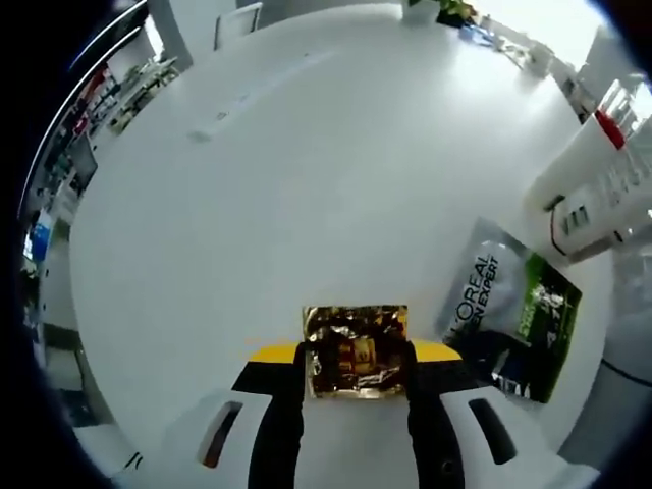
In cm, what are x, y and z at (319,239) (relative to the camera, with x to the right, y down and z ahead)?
(-1.9, -0.7, 15.0)

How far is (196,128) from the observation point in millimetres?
211

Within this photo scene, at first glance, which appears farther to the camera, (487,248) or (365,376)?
(487,248)

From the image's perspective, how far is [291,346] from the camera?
0.094 metres

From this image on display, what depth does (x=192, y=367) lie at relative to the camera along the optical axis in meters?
0.121

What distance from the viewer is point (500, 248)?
14.1cm

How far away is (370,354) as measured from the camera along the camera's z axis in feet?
0.365

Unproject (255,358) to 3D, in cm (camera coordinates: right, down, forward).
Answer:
(-4.1, 4.8, 8.1)

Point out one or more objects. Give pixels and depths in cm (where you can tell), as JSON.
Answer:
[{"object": "small gold foil sachet", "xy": [357, 350], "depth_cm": 11.5}, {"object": "white round table", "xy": [306, 173], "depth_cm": 16.9}, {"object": "flat dark-and-green sachet", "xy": [520, 311], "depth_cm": 12.1}, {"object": "red band", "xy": [609, 128]}, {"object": "white tube", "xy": [596, 188]}]

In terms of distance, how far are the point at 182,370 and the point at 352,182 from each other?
21.3 centimetres

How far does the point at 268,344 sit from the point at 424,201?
0.504 ft

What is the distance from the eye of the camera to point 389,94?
0.671 feet

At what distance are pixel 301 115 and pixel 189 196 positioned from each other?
14.4cm

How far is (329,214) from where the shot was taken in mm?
156

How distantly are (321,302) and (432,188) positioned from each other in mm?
121

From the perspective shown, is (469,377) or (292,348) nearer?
(469,377)

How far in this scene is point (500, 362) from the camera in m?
0.112

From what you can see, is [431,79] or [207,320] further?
[431,79]
